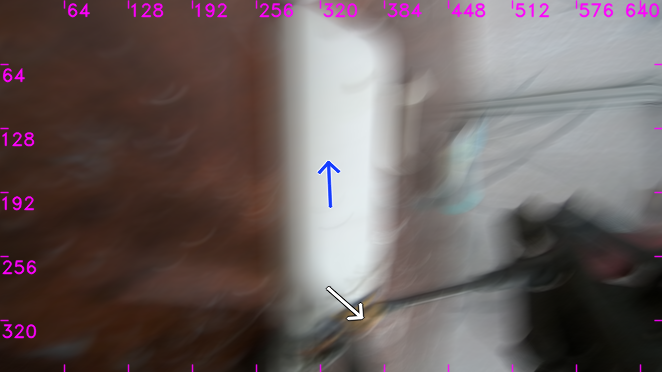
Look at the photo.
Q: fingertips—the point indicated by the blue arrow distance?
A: ~64 mm.
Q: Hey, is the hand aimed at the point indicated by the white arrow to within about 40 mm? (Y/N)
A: Y.
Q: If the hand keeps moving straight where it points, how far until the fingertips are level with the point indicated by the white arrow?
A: ~15 mm.
